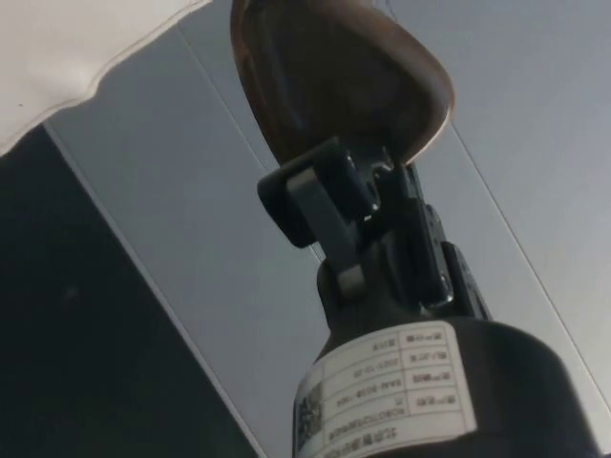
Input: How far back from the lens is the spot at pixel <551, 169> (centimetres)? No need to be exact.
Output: 121
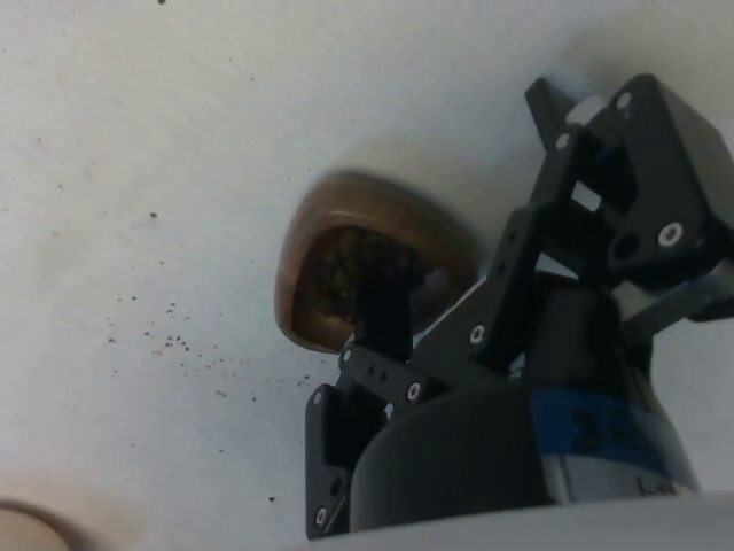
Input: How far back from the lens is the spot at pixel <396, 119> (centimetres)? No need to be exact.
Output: 24
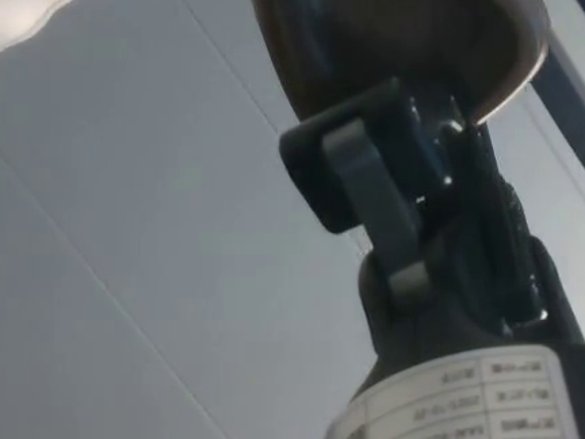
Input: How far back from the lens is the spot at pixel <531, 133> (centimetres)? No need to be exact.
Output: 143
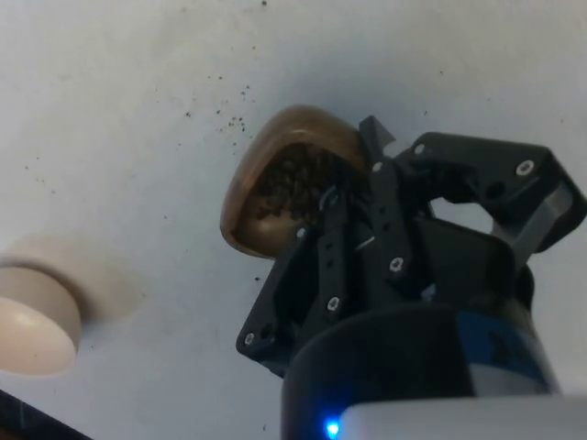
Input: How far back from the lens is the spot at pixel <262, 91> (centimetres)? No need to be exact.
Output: 35
